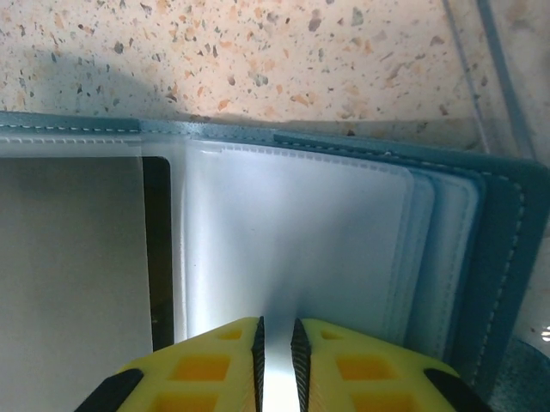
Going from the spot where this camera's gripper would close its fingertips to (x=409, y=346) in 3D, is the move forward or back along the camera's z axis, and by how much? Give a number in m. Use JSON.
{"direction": "back", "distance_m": 0.020}

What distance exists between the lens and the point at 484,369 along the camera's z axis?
2.65 inches

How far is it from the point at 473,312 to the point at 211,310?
0.069 meters

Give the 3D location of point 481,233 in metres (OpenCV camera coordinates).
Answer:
(0.038, 0.004, 0.062)

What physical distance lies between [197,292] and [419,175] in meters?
0.071

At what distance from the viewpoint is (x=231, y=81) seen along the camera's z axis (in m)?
0.090

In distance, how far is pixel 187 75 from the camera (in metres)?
0.095

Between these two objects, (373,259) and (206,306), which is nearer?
(373,259)

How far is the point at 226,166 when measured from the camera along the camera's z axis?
3.42 inches

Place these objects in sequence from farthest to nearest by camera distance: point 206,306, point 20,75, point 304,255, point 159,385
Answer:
1. point 20,75
2. point 206,306
3. point 304,255
4. point 159,385

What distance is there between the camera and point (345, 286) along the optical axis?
0.254 ft

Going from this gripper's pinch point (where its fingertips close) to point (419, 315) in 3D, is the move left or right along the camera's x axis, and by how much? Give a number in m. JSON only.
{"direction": "right", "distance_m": 0.029}

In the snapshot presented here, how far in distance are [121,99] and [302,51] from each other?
2.44 inches

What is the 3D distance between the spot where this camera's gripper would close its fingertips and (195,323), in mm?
30

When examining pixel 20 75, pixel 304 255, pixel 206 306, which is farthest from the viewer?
pixel 20 75

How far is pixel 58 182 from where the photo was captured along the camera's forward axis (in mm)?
75

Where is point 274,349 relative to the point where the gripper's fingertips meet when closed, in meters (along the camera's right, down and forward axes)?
(-0.002, 0.006, 0.003)

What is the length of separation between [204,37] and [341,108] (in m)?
0.043

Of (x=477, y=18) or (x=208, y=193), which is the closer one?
(x=477, y=18)

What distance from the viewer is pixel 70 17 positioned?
0.108 metres

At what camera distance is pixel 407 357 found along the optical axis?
0.067 meters

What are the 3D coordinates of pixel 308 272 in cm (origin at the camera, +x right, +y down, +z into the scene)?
(0.8, 1.5, 8.2)

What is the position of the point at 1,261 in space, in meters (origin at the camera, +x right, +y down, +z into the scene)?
(-0.059, 0.011, 0.071)

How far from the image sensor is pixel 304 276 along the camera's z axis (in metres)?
0.083

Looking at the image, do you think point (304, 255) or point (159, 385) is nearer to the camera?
point (159, 385)

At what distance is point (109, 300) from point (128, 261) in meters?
0.011
